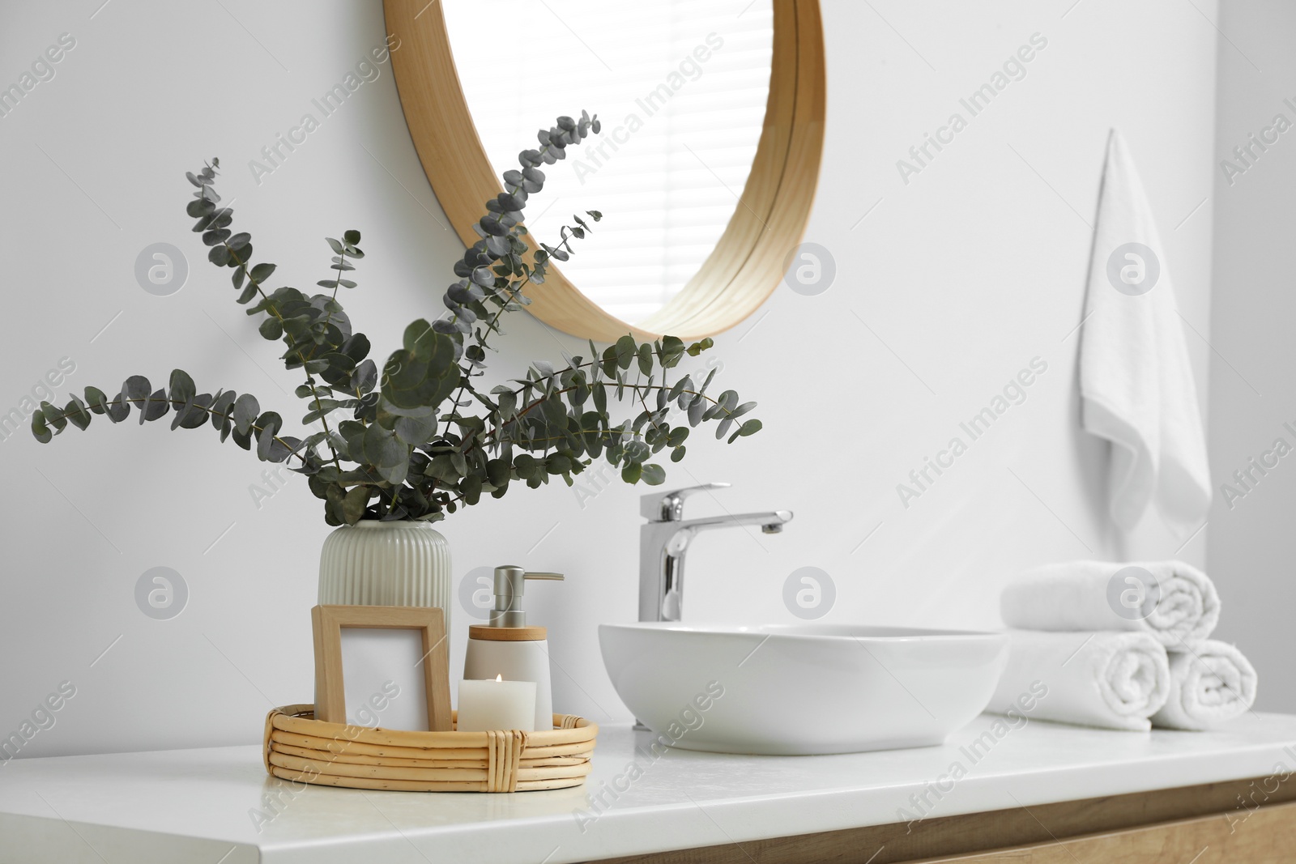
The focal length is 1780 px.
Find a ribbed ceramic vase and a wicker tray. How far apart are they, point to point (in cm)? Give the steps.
Ribbed ceramic vase: at (386, 566), depth: about 168.1 cm
Wicker tray: at (425, 754), depth: about 157.3 cm
Difference across the image: about 16.5 cm
Depth difference = 168.1 - 157.3 = 10.8 cm
Straight-line distance = sqrt(difference across the image^2 + depth difference^2) = sqrt(16.5^2 + 10.8^2) = 19.7 cm
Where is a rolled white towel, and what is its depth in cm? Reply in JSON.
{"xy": [1116, 600], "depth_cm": 234.9}
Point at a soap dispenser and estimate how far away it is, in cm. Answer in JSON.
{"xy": [512, 643], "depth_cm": 173.8}
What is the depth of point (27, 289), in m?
1.73
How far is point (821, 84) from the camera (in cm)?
245.1
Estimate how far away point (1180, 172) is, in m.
3.31
